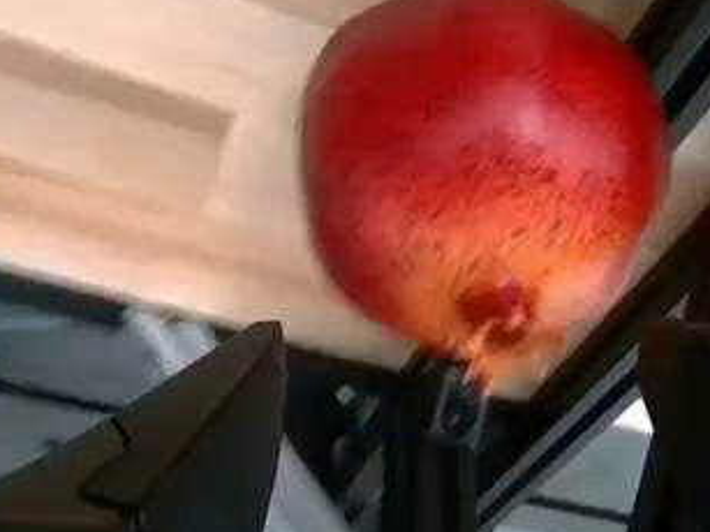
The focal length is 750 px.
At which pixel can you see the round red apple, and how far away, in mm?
(484,172), 132 mm

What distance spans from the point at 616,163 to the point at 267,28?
10.5 centimetres

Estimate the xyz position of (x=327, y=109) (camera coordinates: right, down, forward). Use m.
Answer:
(-0.005, -0.031, 0.148)

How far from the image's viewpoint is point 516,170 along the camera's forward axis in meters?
0.132

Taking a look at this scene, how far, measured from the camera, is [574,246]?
137mm

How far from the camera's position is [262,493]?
0.297 feet

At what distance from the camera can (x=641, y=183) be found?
0.140 meters

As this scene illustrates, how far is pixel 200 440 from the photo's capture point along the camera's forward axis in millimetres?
70

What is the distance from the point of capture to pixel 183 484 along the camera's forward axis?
0.066 metres

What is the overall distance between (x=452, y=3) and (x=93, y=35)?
0.361 feet

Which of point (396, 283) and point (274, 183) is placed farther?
point (274, 183)

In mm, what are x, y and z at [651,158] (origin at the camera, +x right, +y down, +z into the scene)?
(58, -21, 142)

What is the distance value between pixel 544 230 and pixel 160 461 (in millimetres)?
90

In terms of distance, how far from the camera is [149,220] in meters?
0.257

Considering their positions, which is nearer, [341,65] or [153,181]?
[341,65]

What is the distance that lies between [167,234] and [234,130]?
0.181 feet

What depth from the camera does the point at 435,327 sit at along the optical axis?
0.481 feet

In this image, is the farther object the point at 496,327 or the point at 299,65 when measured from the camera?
the point at 299,65
